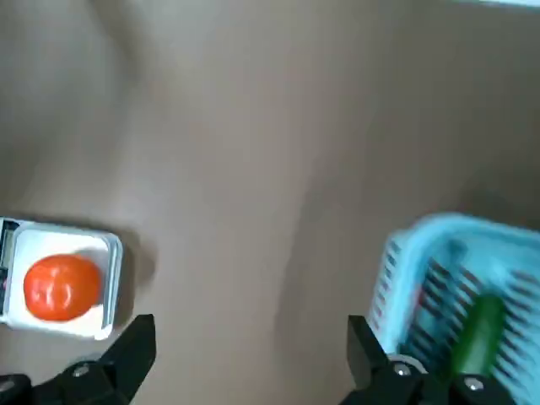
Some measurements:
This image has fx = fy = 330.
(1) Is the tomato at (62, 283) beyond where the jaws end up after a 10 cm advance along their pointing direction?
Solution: yep
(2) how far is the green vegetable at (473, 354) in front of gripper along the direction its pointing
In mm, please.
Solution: 227 mm
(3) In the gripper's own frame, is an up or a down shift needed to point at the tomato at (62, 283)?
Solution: down
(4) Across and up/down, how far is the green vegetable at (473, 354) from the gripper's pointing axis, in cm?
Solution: right by 25.7 cm, down by 15.8 cm
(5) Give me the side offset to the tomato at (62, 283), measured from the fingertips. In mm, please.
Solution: left by 238 mm
